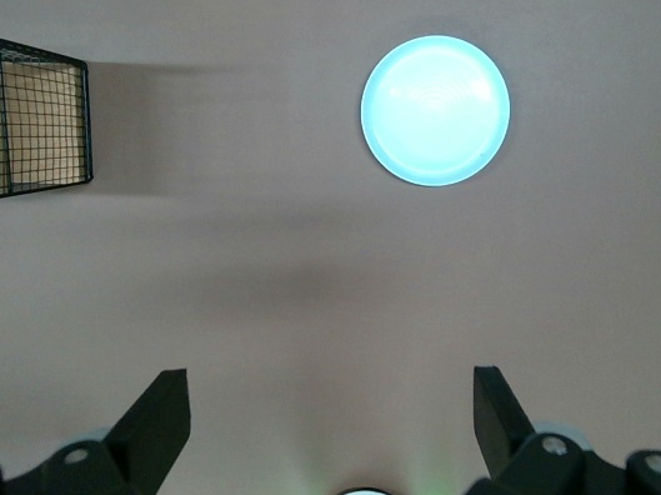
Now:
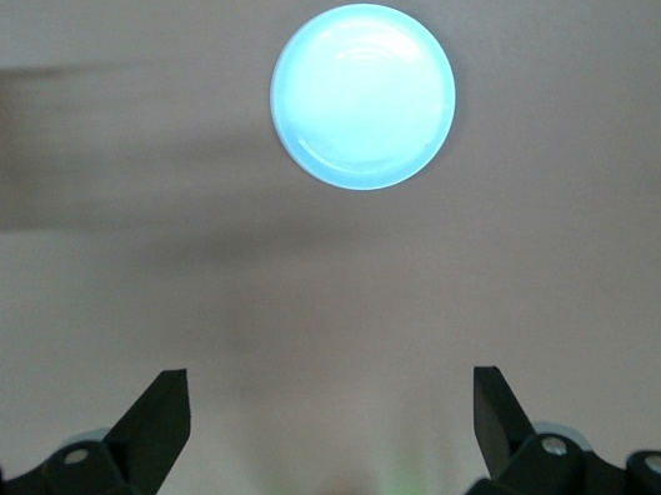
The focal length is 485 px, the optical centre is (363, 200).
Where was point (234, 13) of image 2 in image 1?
[337, 35]
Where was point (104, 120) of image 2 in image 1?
[222, 111]
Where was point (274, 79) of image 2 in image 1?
[363, 89]
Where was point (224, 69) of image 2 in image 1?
[324, 78]
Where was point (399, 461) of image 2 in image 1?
[432, 444]
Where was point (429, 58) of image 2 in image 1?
[490, 83]
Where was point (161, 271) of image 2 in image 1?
[247, 243]
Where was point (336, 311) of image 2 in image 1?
[391, 293]
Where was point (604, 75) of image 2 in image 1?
[634, 109]
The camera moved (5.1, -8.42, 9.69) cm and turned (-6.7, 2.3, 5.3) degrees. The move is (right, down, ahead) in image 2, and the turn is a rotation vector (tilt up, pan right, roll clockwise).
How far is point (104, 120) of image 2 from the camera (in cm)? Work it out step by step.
Same point in image 1: (222, 111)
Lens distortion: small
Without the rotation = (222, 111) rotated by (6.7, -2.3, -5.3) degrees = (186, 64)
Disparity in x = 186 - 104 = 82 px
Pixels from centre = 186 - 363 = -177 px
Depth = (focal length · move right - pixels from centre · move ahead) / disparity = (485 · 5.1 - (-177) · 9.69) / 82 = (2473.5 - (-1715.13)) / 82 = 4188.63 / 82 = 51.1 cm
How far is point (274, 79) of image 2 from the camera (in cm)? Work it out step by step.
Same point in image 1: (363, 89)
Lens distortion: small
Without the rotation = (363, 89) rotated by (6.7, -2.3, -5.3) degrees = (330, 29)
Disparity in x = 330 - 274 = 56 px
Pixels from centre = 330 - 363 = -33 px
Depth = (focal length · move right - pixels from centre · move ahead) / disparity = (485 · 5.1 - (-33) · 9.69) / 56 = (2473.5 - (-319.77)) / 56 = 2793.27 / 56 = 49.9 cm
